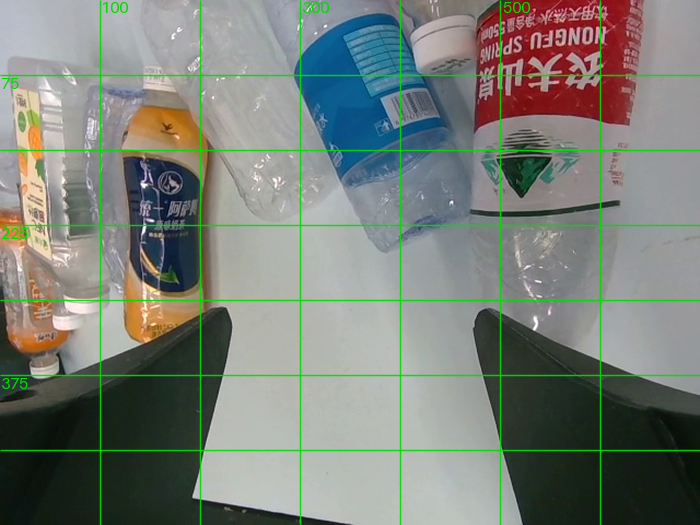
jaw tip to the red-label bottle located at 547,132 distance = 0.10 meters.
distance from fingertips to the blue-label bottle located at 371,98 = 0.11 meters.
